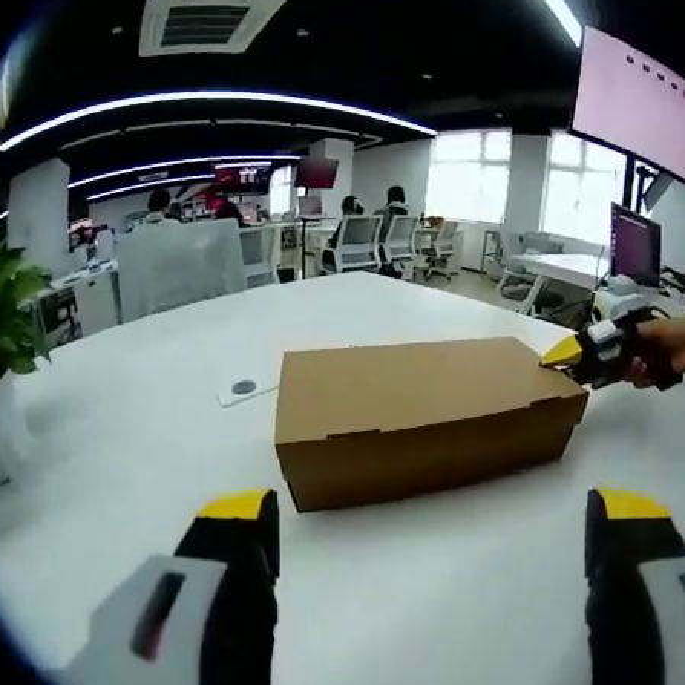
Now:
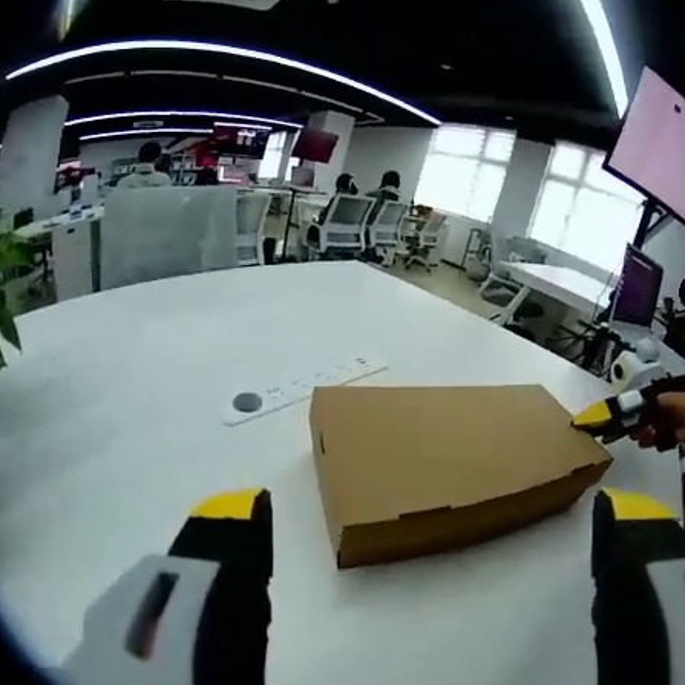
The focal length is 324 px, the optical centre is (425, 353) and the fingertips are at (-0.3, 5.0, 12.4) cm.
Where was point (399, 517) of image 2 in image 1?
[327, 437]
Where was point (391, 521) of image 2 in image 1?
[320, 442]
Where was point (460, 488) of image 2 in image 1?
[405, 417]
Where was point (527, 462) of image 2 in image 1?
[482, 395]
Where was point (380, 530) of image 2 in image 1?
[316, 456]
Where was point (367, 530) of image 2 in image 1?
[303, 453]
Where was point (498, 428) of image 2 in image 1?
[456, 370]
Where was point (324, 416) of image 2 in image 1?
[287, 370]
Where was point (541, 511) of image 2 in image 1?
[522, 456]
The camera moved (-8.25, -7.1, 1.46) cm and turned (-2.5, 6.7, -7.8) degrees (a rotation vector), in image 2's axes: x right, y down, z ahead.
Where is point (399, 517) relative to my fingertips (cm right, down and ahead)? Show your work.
In image 1: (327, 437)
Lens distortion: large, but it mostly cancels out here
Without the rotation = (327, 437) rotated by (2.5, -6.7, 7.8) degrees = (275, 408)
Parallax in x = 275 − 399 = -124 px
Pixels from centre = 275 − 425 = -150 px
Depth = (focal length × move right − pixels from centre × move ahead) ÷ parallax = (324 × (-8.25) − (-150) × 1.46) ÷ (-124) = (-2673 − (-219)) ÷ (-124) = -2454 ÷ (-124) = 19.8 cm
Right of the camera ≈ -1.8 cm
Down from the camera ≈ 11.1 cm
Offset = (right, down, depth) − fingertips = (-1.8, 11.1, 19.8) − (-0.3, 5.0, 12.4) = (-1.5, 6.1, 7.4) cm
If I closed now, would that point be between the fingertips? no
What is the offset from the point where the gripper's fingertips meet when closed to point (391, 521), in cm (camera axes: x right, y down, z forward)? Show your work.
In image 1: (320, 442)
Lens distortion: large, but it mostly cancels out here
Without the rotation = (320, 442) rotated by (2.5, -6.7, 7.8) degrees = (267, 413)
Parallax in x = 267 − 391 = -124 px
Pixels from centre = 267 − 425 = -158 px
Depth = (focal length × move right − pixels from centre × move ahead) ÷ parallax = (324 × (-8.25) − (-158) × 1.46) ÷ (-124) = (-2673 − (-230.68)) ÷ (-124) = -2442.32 ÷ (-124) = 19.7 cm
Right of the camera ≈ -2.3 cm
Down from the camera ≈ 11.4 cm
Offset = (right, down, depth) − fingertips = (-2.3, 11.4, 19.7) − (-0.3, 5.0, 12.4) = (-2.0, 6.4, 7.3) cm
If I closed now, would that point be between the fingertips? no
